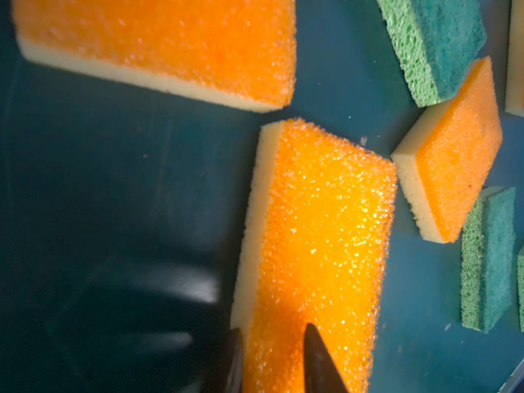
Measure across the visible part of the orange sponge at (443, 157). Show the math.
True size ≈ 12.2 cm
Edge pixels: (414, 216), (491, 62)
Size in pixels = √((491 − 414)² + (216 − 62)²) = 172 px
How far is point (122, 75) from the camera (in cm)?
6.6
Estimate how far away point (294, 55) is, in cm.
8.3
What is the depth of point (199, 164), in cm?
8.8
